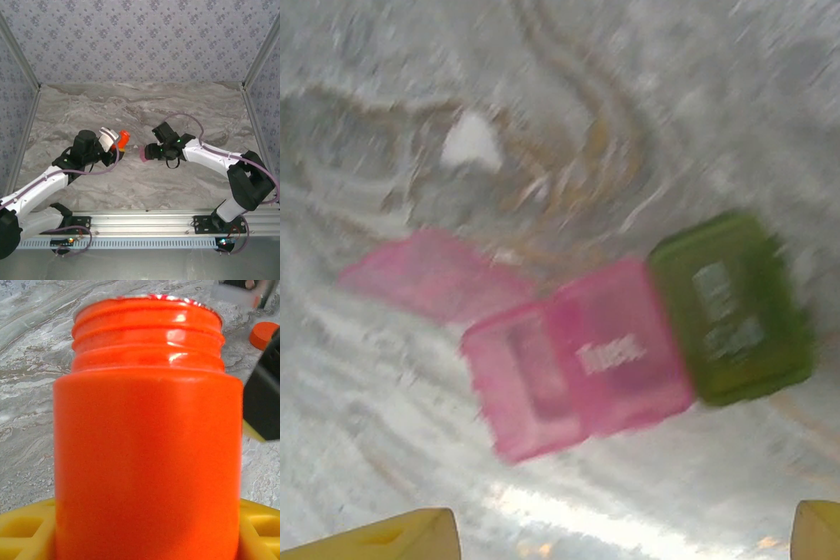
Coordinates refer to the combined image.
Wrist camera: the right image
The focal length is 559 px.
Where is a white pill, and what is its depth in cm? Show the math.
Location: (471, 143)
Opposite edges: (471, 163), (477, 113)
Size in the image = sqrt((477 - 471)^2 + (163 - 113)^2) = 50 px
Physical size ≈ 1.5 cm
Depth = focal length * physical size / size in the image = 559 * 1.5 / 50 = 16.8 cm
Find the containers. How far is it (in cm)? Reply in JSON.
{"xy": [641, 348], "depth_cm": 13.3}
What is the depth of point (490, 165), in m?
0.17
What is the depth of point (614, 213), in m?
0.16
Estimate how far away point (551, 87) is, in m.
0.16
